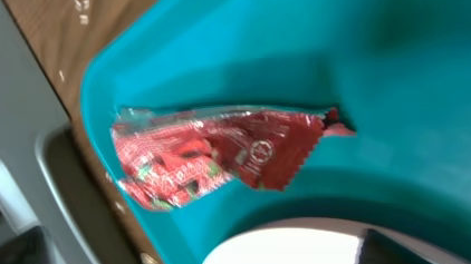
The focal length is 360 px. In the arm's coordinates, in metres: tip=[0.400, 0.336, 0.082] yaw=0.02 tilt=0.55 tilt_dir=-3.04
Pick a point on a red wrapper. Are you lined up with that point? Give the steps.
Red wrapper: at (184, 149)
Going straight down, the gripper lands at: (280, 150)
Error right in the picture: about -0.044 m
Error up in the picture: about -0.015 m
Picture right, in the arm's axes = (cos(yaw), sin(yaw)) = (cos(0.02), sin(0.02)) = (1.000, 0.020)
Picture up, in the arm's axes = (-sin(yaw), cos(yaw)) = (-0.020, 1.000)
Move = error right * picture right + error up * picture up = -0.044 * (1.000, 0.020) + (-0.015) * (-0.020, 1.000) = (-0.044, -0.016) m
Goal = tip + move = (0.400, 0.336) + (-0.044, -0.016) = (0.356, 0.320) m
Distance to move = sqrt((-0.044)^2 + (-0.016)^2) = 0.047 m
Lined up (within 0.02 m)? 0.047 >= 0.02, so no
